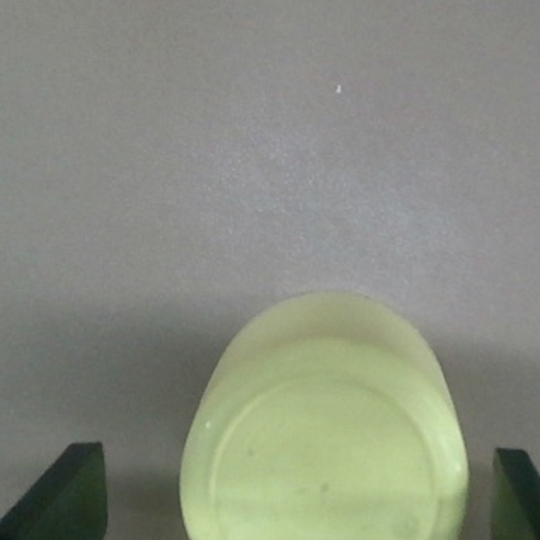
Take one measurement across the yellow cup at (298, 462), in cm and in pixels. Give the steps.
True span ~ 5.6 cm
Opposite edges: (183, 462), (465, 462)
Span in the image = 465 - 183 = 282 px
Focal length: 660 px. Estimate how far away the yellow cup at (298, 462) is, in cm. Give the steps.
Depth = focal length * true span / span in the image = 660 * 5.6 / 282 = 13.1 cm
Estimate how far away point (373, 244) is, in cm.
21.3
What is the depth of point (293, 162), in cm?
21.6
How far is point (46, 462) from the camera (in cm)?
20.4
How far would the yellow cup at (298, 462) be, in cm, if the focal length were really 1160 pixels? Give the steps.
Depth = focal length * true span / span in the image = 1160 * 5.6 / 282 = 23.0 cm
